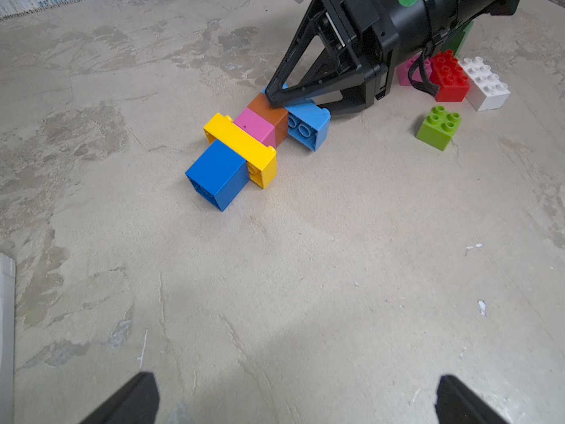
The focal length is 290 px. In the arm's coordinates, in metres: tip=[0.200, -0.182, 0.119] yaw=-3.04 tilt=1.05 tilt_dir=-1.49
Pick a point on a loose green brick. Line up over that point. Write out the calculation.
Loose green brick: at (440, 126)
Going straight down, the gripper lands at: (293, 406)
Gap right in the picture ≈ 0.142 m
Gap up in the picture ≈ 0.222 m
Picture right, in the arm's axes = (cos(yaw), sin(yaw)) = (cos(-3.04), sin(-3.04)) = (-0.995, -0.101)
Picture up, in the arm's axes = (-sin(yaw), cos(yaw)) = (0.101, -0.995)
Move = gap right * picture right + gap up * picture up = 0.142 * (-0.995, -0.101) + 0.222 * (0.101, -0.995) = (-0.119, -0.235) m
New position = tip + move = (0.200, -0.182) + (-0.119, -0.235) = (0.081, -0.417) m
Distance to move = sqrt((-0.119)^2 + (-0.235)^2) = 0.263 m
Lined up to begin with (within 0.02 m)? 0.263 >= 0.02, so no
